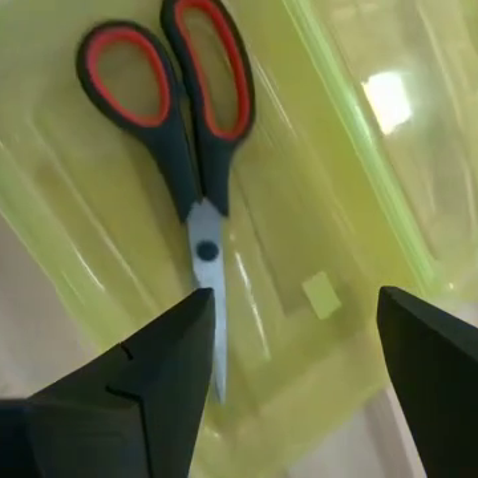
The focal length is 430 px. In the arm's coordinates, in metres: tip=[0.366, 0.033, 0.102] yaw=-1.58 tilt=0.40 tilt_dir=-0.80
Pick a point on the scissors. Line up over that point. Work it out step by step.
Scissors: at (214, 162)
Going straight down, the gripper lands at: (226, 261)
Offset right in the image ~ -0.005 m
Offset up in the image ~ 0.047 m
Image right, in the arm's axes = (cos(yaw), sin(yaw)) = (cos(-1.58), sin(-1.58)) = (-0.009, -1.000)
Image up, in the arm's axes = (-sin(yaw), cos(yaw)) = (1.000, -0.009)
Move = offset right * image right + offset up * image up = -0.005 * (-0.009, -1.000) + 0.047 * (1.000, -0.009) = (0.047, 0.005) m
Target = tip + move = (0.366, 0.033) + (0.047, 0.005) = (0.413, 0.038) m
Length of the move = sqrt(0.047**2 + 0.005**2) = 0.047 m
Already lined up (within 0.02 m)? 0.047 >= 0.02, so no
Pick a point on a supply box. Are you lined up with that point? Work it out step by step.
Supply box: at (428, 173)
Going straight down, the gripper lands at: (226, 261)
Offset right in the image ~ 0.126 m
Offset up in the image ~ 0.046 m
Image right, in the arm's axes = (cos(yaw), sin(yaw)) = (cos(-1.58), sin(-1.58)) = (-0.009, -1.000)
Image up, in the arm's axes = (-sin(yaw), cos(yaw)) = (1.000, -0.009)
Move = offset right * image right + offset up * image up = 0.126 * (-0.009, -1.000) + 0.046 * (1.000, -0.009) = (0.045, -0.126) m
Target = tip + move = (0.366, 0.033) + (0.045, -0.126) = (0.411, -0.093) m
Length of the move = sqrt(0.045**2 + (-0.126)**2) = 0.134 m
Lined up (within 0.02 m)? 0.134 >= 0.02, so no
